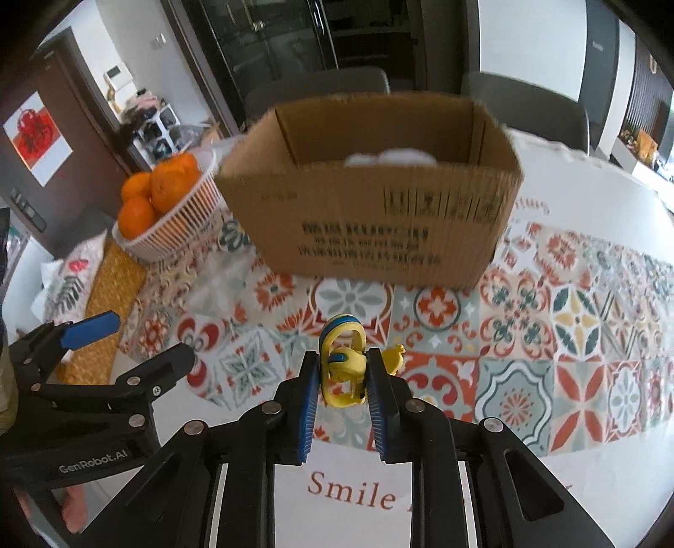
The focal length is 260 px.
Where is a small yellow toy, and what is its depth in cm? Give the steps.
Location: (342, 364)
Edge pixels: (319, 360), (366, 360)
Size in pixels = 366 - 319 = 47 px
True size: about 2.0 cm
Depth = focal length * true size / size in pixels = 260 * 2.0 / 47 = 11.1 cm
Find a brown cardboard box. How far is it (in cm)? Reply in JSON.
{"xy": [415, 225], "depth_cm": 18.2}
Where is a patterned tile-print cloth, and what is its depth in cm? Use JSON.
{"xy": [560, 345], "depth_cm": 20.0}
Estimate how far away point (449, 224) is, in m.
0.172
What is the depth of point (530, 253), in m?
0.258
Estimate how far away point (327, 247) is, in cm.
23.3
